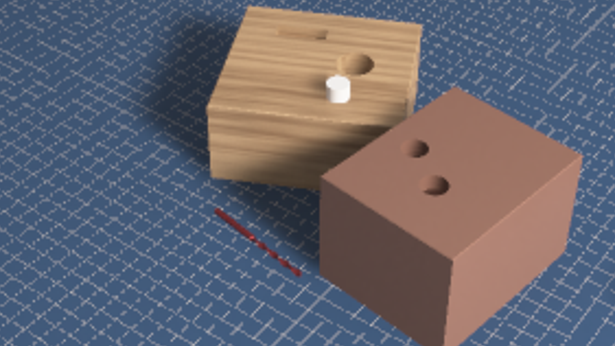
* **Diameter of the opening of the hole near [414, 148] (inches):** 0.5 inches
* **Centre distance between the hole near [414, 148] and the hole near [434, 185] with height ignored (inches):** 1.0 inches
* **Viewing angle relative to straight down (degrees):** 49°
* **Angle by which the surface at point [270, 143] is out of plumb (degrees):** 0°
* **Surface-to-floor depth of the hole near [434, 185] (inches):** 0.3 inches
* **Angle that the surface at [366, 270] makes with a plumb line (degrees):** 0°
